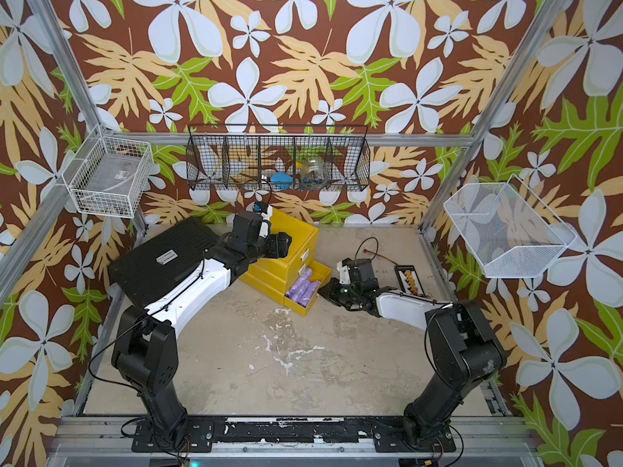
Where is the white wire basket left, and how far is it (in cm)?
(108, 176), 87.1 cm
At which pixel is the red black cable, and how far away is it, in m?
(365, 251), 1.149 m
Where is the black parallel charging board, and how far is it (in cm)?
(411, 284), 103.9 cm
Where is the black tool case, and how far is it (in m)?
(150, 265), 1.007 m
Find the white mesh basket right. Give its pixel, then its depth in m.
(511, 233), 0.819 m
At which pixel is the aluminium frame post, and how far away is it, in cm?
(520, 66), 78.1 cm
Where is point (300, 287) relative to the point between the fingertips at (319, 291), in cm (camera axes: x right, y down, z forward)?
-6.3, -1.2, 0.9
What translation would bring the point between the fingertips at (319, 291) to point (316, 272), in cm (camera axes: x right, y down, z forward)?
-0.1, -5.9, 6.2
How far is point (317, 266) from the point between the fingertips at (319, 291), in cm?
10.2
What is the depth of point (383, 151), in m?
1.007
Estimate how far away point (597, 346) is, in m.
0.597
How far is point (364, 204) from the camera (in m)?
1.198
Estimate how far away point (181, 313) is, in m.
0.497
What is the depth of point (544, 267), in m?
0.710
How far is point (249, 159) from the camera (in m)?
0.997
